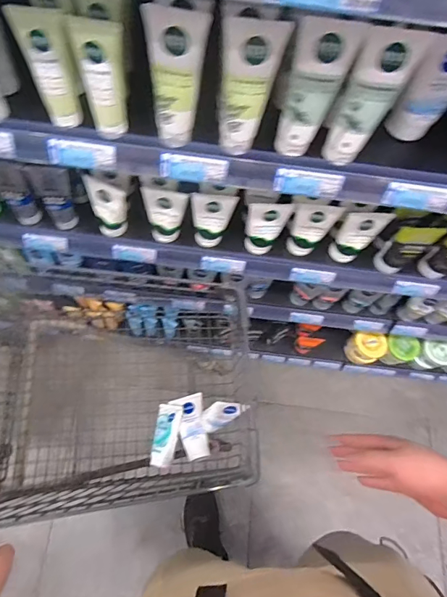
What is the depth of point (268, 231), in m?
0.721
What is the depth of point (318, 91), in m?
0.425
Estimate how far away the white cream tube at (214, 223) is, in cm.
73.5
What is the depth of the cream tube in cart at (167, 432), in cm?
89.1
